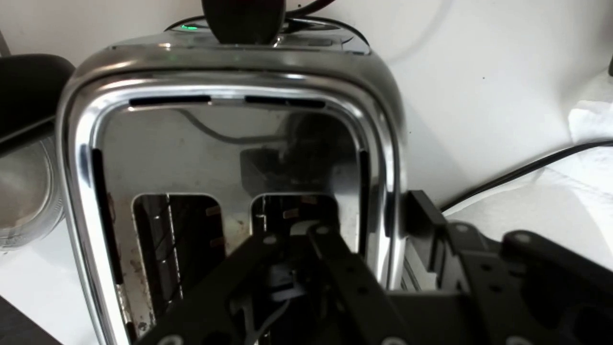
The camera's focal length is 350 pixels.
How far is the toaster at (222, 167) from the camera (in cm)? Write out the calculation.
True size ≈ 13.5 cm
Edges: (66, 200), (406, 130)
Size in pixels = √((406 − 66)² + (200 − 130)²) = 347 px
Distance from the camera = focal length × true size ÷ size in pixels = 350 × 13.5 ÷ 347 = 13.6 cm
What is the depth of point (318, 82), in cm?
12.5
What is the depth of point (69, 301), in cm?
40.1
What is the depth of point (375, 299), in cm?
8.5
